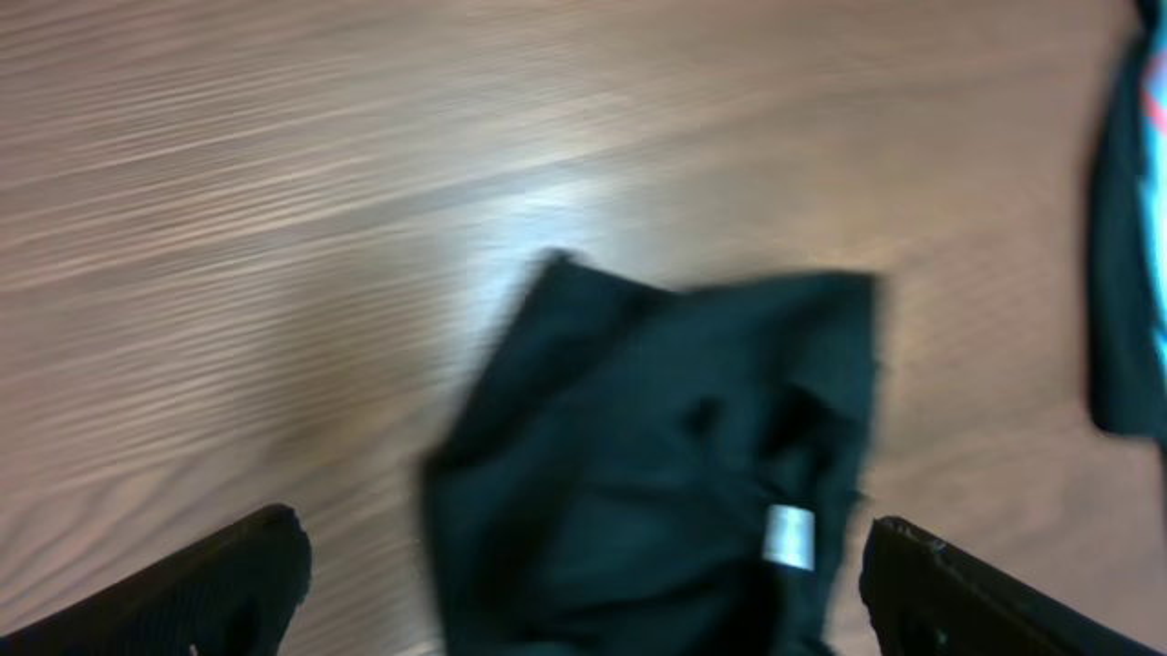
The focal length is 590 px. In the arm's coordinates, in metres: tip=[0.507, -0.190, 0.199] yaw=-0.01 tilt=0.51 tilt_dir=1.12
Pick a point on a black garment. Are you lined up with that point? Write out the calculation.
Black garment: pixel (666, 412)
Where the gripper would land: (489, 398)
Error right in the picture ~ 0.075 m
Error up in the picture ~ -0.003 m
Picture right, in the arm's axes = (cos(yaw), sin(yaw)) = (cos(-0.01), sin(-0.01)) = (1.000, -0.010)
Picture up, in the arm's axes = (-sin(yaw), cos(yaw)) = (0.010, 1.000)
Move = error right * picture right + error up * picture up = 0.075 * (1.000, -0.010) + (-0.003) * (0.010, 1.000) = (0.075, -0.004) m
Goal = tip + move = (0.507, -0.190) + (0.075, -0.004) = (0.582, -0.194) m
Length of the move = sqrt(0.075**2 + (-0.004)**2) = 0.075 m
Lined up (within 0.02 m)? 0.075 >= 0.02, so no
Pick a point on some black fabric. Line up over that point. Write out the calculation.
Black fabric: pixel (1127, 394)
Where the gripper would land: (489, 398)
Error right in the picture ~ 0.395 m
Error up in the picture ~ -0.005 m
Picture right, in the arm's axes = (cos(yaw), sin(yaw)) = (cos(-0.01), sin(-0.01)) = (1.000, -0.010)
Picture up, in the arm's axes = (-sin(yaw), cos(yaw)) = (0.010, 1.000)
Move = error right * picture right + error up * picture up = 0.395 * (1.000, -0.010) + (-0.005) * (0.010, 1.000) = (0.395, -0.009) m
Goal = tip + move = (0.507, -0.190) + (0.395, -0.009) = (0.902, -0.199) m
Length of the move = sqrt(0.395**2 + (-0.009)**2) = 0.395 m
Lined up before the move (within 0.02 m)? 0.395 >= 0.02, so no
